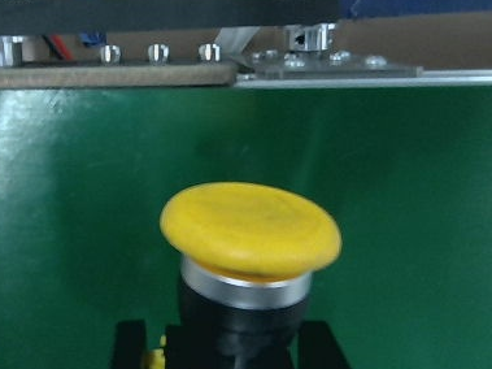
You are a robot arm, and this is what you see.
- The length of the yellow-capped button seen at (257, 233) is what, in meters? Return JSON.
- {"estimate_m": 0.040}
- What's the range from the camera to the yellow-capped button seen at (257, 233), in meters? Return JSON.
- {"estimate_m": 0.129}
